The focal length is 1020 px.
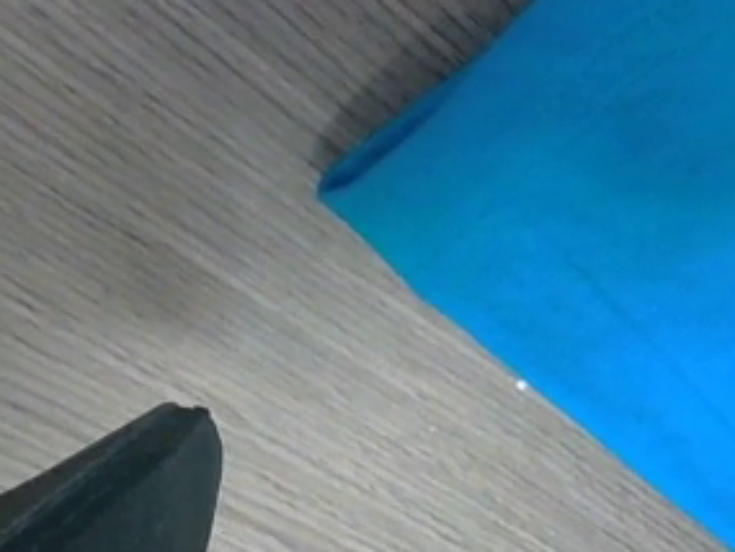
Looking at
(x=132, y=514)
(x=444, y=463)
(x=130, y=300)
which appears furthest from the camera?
(x=444, y=463)

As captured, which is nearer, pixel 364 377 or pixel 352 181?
pixel 352 181

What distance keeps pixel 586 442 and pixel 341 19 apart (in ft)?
0.30

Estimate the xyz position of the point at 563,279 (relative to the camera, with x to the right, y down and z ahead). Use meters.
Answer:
(0.033, 0.001, 0.166)

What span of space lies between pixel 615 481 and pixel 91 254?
0.11 m

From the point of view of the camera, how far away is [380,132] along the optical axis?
0.15 metres

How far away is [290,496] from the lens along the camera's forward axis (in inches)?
7.51

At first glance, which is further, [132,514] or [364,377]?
[364,377]

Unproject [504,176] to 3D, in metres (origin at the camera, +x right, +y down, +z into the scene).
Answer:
(0.021, -0.015, 0.153)

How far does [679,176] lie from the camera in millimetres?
156

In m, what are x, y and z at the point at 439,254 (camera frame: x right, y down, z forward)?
(0.012, -0.003, 0.160)

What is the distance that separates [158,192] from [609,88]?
68 millimetres

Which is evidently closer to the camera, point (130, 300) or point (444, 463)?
point (130, 300)

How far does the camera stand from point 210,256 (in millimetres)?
161

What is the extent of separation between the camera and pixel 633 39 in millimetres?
143

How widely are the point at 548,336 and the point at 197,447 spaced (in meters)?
0.06

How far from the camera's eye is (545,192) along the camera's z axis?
15.6cm

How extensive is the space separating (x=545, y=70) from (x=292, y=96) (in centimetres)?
3.6

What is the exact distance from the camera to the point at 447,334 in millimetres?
172

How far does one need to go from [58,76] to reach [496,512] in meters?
0.11

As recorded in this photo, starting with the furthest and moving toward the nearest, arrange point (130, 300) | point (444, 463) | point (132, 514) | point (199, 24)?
1. point (444, 463)
2. point (130, 300)
3. point (199, 24)
4. point (132, 514)

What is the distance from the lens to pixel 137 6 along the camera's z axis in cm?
13.9

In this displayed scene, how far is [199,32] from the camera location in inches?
5.57
